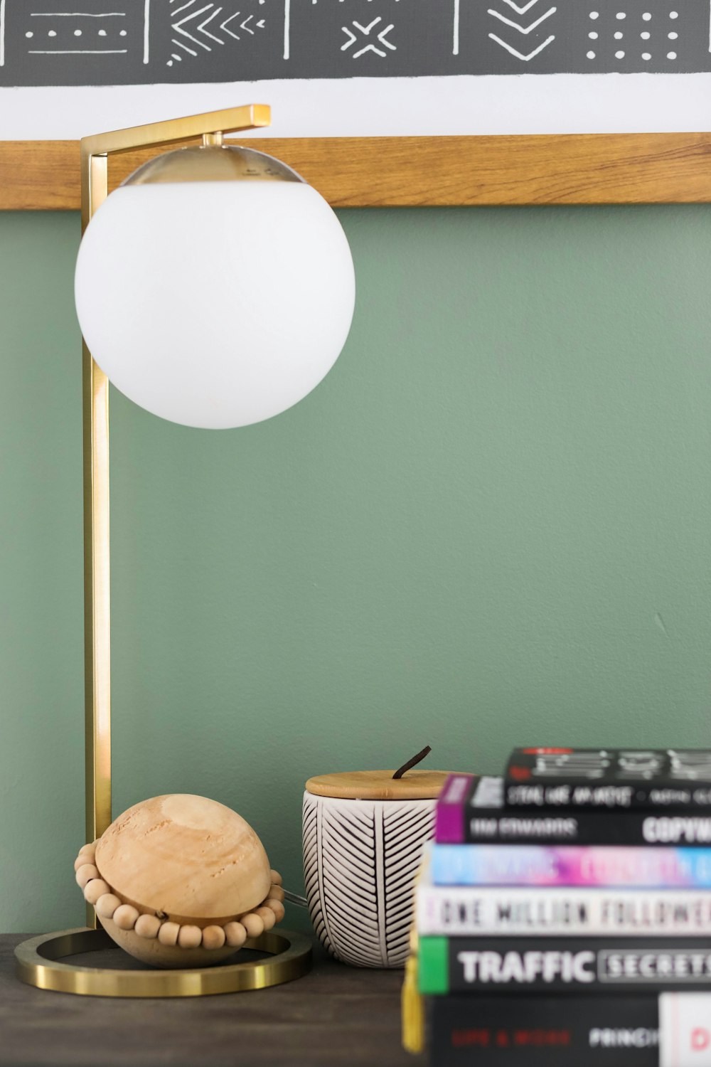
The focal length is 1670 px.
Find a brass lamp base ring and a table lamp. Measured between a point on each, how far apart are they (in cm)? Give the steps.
Brass lamp base ring: pixel (158, 981), depth ~ 94.7 cm
Table lamp: pixel (189, 354), depth ~ 90.8 cm
Difference in the image plane ~ 35.1 cm
Depth difference = 94.7 - 90.8 = 3.9 cm
Straight-line distance = sqrt(difference in the image plane**2 + depth difference**2) = sqrt(35.1**2 + 3.9**2) = 35.3 cm
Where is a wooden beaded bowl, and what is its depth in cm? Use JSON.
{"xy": [179, 883], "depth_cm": 95.6}
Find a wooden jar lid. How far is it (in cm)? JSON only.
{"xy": [378, 785], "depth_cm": 100.3}
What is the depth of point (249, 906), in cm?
97.6
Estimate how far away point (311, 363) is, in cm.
93.9
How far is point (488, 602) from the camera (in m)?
1.124
